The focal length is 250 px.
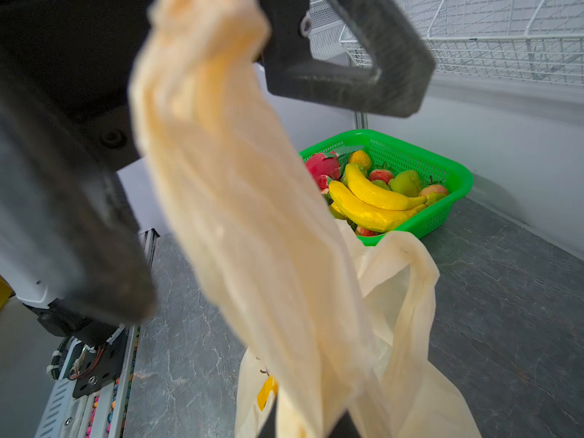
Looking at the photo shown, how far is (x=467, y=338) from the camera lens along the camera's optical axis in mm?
323

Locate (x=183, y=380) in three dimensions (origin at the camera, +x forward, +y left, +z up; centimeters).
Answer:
(40.1, 16.8, -23.5)

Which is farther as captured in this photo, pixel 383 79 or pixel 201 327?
pixel 201 327

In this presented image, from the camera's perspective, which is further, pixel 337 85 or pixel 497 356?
pixel 497 356

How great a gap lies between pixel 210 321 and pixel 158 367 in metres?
0.097

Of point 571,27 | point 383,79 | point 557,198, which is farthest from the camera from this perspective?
point 557,198

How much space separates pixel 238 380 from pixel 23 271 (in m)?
0.322

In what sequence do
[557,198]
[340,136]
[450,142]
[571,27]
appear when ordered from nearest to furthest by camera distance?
[571,27] → [557,198] → [450,142] → [340,136]

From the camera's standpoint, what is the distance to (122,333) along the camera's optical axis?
0.500m

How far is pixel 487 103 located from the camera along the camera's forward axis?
42.1 centimetres

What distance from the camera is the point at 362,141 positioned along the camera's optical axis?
64.8 centimetres

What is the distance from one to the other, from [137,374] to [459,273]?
0.554 metres

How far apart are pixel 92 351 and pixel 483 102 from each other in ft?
2.762

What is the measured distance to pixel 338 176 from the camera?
594 mm

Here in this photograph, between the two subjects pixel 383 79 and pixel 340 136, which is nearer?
pixel 383 79

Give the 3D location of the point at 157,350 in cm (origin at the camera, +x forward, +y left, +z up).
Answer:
(45.6, 23.4, -21.6)

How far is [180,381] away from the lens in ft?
1.316

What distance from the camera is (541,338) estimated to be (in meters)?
0.297

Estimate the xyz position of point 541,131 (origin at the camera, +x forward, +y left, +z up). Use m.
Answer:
(0.360, -0.395, 0.129)

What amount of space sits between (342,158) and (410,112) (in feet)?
1.965

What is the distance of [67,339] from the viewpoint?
52.6cm

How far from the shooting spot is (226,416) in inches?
13.63

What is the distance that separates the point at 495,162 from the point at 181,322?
0.663 meters
